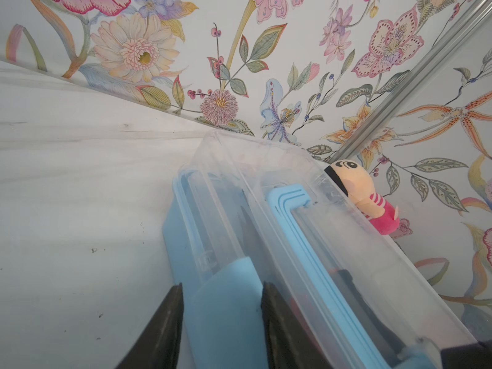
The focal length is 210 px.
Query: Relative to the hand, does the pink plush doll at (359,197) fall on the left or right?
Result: Should be right.
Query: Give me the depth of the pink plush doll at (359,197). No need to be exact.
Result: I'd estimate 434 millimetres.
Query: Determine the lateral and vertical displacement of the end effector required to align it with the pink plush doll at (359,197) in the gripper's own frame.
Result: Move the gripper 290 millimetres right and 139 millimetres down.
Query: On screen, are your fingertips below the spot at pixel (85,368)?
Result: No.
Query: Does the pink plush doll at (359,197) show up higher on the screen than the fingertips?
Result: Yes.
